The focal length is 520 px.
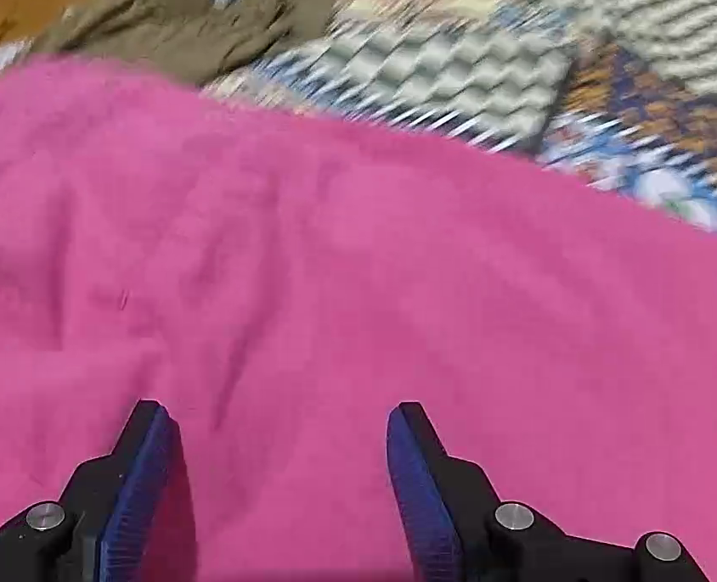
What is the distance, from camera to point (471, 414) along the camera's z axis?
133 millimetres

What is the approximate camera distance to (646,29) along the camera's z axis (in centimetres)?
32.0

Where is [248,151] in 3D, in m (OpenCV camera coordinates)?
(-0.037, -0.049, 0.175)

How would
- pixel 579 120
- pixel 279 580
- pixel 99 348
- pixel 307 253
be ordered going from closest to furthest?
pixel 279 580 → pixel 99 348 → pixel 307 253 → pixel 579 120

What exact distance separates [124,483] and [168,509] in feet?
0.098

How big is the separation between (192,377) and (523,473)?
8.8 cm

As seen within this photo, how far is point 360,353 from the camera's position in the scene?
138 millimetres

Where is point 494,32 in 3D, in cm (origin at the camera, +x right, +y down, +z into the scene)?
(8.3, -14.6, 27.0)

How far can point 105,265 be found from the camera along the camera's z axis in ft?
0.448

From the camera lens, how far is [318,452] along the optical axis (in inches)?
4.75

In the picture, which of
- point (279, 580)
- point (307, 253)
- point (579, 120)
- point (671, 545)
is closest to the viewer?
point (671, 545)

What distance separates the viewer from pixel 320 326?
141mm

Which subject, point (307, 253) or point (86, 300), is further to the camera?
point (307, 253)

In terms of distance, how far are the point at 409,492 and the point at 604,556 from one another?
0.142ft

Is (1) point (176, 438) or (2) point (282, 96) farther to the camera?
(2) point (282, 96)

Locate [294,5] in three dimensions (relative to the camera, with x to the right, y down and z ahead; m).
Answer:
(-0.042, -0.218, 0.356)

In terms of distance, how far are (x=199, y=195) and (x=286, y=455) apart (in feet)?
0.283

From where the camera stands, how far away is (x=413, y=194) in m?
0.175

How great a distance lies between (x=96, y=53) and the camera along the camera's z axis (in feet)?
1.096

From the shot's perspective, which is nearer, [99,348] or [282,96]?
[99,348]

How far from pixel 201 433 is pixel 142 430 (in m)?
0.021

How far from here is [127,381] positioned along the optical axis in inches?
4.69

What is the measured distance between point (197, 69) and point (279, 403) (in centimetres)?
22.2
